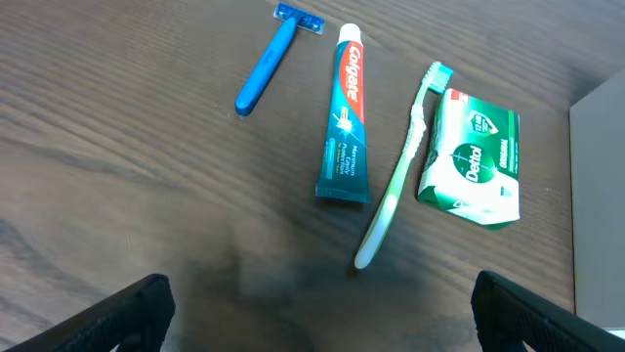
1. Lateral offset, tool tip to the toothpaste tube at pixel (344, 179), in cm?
right: 1.9 centimeters
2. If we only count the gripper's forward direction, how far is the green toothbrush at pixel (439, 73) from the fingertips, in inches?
7.6 inches
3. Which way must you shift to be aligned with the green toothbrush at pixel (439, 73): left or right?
right
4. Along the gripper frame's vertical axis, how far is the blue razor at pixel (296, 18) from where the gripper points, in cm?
up: 7.5 centimeters
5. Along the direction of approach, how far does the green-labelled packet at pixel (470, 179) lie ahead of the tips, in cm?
9.7 centimeters
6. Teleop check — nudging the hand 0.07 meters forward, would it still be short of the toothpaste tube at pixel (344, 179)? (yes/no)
yes
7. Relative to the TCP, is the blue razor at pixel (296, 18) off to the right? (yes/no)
no
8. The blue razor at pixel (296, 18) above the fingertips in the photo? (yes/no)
yes
